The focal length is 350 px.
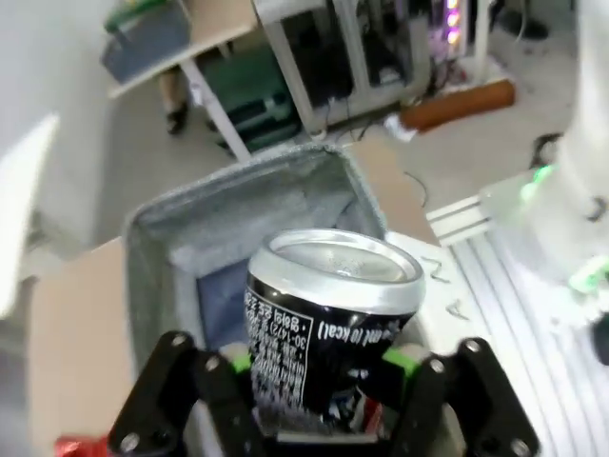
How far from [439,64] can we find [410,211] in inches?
60.75

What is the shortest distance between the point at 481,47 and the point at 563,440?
174.6 cm

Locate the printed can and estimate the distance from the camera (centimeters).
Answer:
[332, 295], 9.5 centimeters

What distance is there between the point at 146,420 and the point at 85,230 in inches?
78.95

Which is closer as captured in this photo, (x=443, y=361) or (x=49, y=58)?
(x=443, y=361)

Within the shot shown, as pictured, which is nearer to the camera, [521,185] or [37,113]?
[521,185]

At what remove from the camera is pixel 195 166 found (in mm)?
1667

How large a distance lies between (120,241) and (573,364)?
0.643 m

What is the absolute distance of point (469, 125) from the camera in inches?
54.86

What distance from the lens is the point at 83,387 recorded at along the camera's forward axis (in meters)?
0.341

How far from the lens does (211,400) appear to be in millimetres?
89

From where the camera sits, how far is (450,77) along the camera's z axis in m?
1.483

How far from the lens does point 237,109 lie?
1.424 metres

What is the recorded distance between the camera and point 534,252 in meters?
0.384

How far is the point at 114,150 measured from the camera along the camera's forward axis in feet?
6.485

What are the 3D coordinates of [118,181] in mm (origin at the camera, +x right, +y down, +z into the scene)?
(-1090, -306, 1812)

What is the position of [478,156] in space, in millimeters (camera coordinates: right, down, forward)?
(735, -326, 1312)

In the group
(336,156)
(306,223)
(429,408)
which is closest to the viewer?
(429,408)
